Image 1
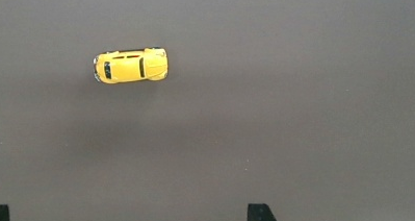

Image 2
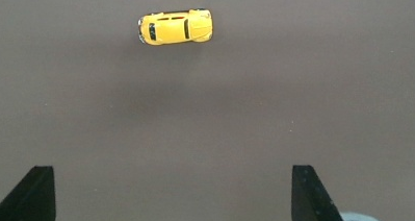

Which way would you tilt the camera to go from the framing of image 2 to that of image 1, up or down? up
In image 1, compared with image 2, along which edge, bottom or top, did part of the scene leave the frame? bottom
